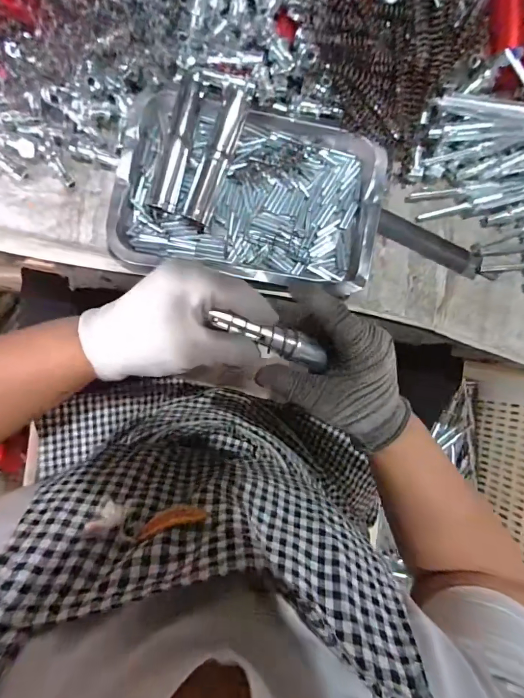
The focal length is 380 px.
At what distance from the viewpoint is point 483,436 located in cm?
95.6

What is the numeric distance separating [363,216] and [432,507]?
28.3 centimetres

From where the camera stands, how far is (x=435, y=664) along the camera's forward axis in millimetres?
203

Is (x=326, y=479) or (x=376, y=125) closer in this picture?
(x=376, y=125)

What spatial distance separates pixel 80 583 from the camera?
0.188m

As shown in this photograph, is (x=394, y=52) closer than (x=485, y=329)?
Yes

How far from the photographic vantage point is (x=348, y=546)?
10.54 inches

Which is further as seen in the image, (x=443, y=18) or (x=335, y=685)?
(x=443, y=18)

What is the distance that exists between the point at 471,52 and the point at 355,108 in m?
0.119

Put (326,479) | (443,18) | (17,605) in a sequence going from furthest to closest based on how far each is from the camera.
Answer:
(326,479) > (443,18) > (17,605)

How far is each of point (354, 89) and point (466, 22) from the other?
0.379ft

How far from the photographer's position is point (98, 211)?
15.34 inches

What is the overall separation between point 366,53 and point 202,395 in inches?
16.05

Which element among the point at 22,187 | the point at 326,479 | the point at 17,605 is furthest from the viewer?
the point at 326,479

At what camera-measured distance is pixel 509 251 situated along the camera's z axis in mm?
421

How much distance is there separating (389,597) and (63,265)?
400 millimetres

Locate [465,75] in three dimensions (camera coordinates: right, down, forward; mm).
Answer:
(207, -278, 389)

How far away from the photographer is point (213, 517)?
0.236m

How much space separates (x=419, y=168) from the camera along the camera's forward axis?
40.6 cm

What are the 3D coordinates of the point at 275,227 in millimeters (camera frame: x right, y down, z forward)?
(14, -127, 399)

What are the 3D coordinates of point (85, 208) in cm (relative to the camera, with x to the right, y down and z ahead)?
(-18.1, -14.4, 39.1)

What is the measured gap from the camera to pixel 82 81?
1.181 feet

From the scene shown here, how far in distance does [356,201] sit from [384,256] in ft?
0.212
